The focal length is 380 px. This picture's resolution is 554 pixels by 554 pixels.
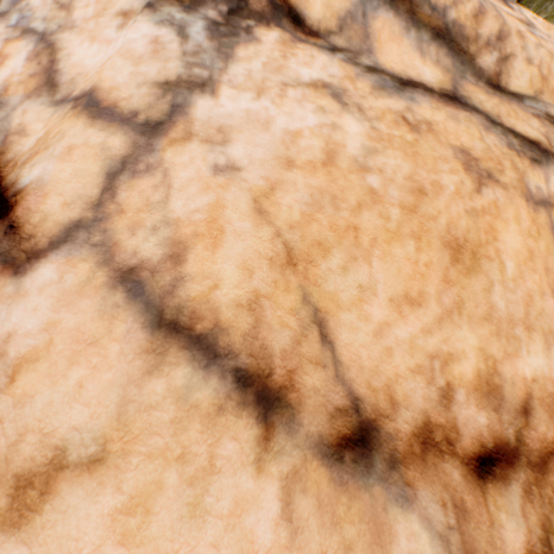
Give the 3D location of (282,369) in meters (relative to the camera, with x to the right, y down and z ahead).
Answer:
(0.02, 0.52, 2.27)

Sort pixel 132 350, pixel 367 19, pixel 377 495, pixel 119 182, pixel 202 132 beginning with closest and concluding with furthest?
1. pixel 132 350
2. pixel 377 495
3. pixel 119 182
4. pixel 202 132
5. pixel 367 19

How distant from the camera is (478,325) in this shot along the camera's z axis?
10.4 feet

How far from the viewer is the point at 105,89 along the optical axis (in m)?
2.76

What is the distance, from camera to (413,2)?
4.53 metres

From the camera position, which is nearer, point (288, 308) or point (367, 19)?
point (288, 308)

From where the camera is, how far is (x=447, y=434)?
276 cm

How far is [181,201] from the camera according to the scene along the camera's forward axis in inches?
97.1

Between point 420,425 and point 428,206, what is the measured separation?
5.54 ft

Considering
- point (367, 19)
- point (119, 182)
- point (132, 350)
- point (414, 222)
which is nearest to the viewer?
point (132, 350)

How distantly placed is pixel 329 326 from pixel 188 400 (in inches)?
40.8

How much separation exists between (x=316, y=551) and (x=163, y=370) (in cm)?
113

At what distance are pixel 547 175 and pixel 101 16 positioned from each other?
189 inches

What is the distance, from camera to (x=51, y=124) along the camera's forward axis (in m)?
2.79

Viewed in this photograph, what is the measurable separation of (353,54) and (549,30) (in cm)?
475

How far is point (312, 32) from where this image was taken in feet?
13.1

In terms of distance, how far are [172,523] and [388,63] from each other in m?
4.58

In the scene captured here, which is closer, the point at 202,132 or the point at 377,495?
the point at 377,495

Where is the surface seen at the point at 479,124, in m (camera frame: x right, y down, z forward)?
(2.15, -1.66, 4.17)

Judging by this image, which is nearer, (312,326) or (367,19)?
(312,326)

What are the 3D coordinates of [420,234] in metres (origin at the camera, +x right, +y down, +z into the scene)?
(1.12, -0.35, 3.15)

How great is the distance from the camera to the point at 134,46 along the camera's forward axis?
3.03 m

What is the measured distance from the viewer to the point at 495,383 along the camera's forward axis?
309 cm
